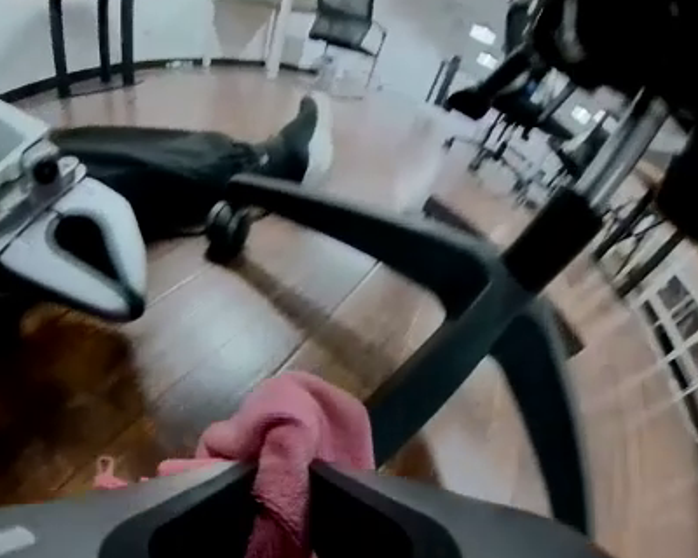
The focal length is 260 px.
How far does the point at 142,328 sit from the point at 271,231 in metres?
0.261

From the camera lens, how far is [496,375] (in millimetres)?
397

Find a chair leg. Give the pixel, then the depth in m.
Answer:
[435,257], 0.247 m

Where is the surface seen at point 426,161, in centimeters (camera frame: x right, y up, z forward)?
(37.6, 55.9, 125.4)

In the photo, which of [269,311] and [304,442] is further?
[269,311]

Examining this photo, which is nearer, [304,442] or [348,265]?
[304,442]

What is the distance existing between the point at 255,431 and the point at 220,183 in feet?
1.342

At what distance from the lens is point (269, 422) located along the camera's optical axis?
9.5 cm

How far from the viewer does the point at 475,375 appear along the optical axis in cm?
37.7

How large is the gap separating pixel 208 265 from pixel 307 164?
0.299 metres

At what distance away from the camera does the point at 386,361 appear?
32.9 cm

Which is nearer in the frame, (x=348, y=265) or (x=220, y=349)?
(x=220, y=349)

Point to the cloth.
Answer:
(287, 445)

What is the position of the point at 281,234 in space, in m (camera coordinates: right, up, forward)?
(-0.110, 0.077, 0.434)

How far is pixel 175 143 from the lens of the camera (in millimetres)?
343

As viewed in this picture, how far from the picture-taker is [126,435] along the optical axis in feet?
0.497

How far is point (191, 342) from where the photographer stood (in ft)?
0.796

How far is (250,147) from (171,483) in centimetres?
52.7

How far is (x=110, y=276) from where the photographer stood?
0.133 meters
